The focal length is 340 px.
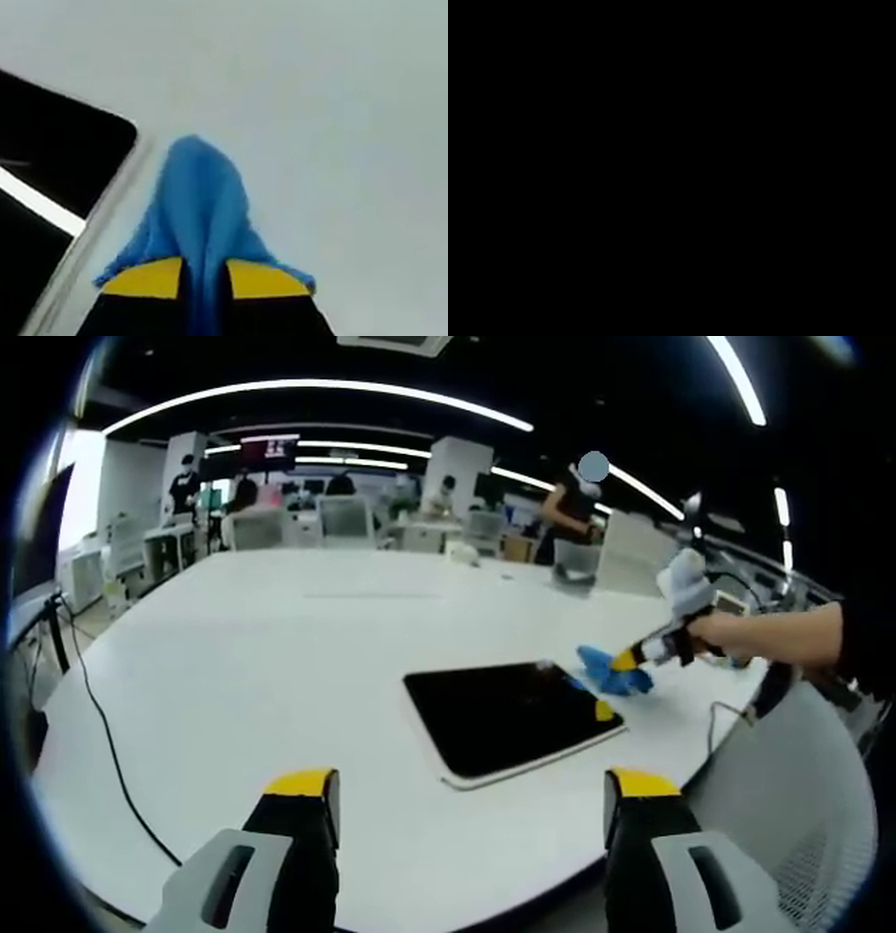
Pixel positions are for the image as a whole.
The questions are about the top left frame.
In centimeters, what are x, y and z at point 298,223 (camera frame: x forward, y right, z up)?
(16.3, 3.7, -2.8)

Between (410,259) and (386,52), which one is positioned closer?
(410,259)

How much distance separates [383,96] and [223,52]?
116mm

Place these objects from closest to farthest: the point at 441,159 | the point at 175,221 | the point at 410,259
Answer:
the point at 175,221, the point at 410,259, the point at 441,159

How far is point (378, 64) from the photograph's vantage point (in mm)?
226

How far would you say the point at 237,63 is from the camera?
220mm

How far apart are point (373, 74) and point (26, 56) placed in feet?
0.862

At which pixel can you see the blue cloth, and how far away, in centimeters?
(197, 207), 12.1 centimeters

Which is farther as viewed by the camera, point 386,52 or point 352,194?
point 386,52

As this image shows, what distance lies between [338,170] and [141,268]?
0.398ft

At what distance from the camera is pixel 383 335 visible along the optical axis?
133 millimetres

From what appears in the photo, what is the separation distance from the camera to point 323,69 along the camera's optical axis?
220mm

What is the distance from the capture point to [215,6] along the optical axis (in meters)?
0.257

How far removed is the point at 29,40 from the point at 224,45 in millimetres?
162

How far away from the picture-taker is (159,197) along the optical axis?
0.128m

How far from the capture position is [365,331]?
135mm

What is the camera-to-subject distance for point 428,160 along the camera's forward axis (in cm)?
18.3

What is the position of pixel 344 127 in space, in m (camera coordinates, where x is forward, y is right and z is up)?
(0.194, 0.073, 0.022)
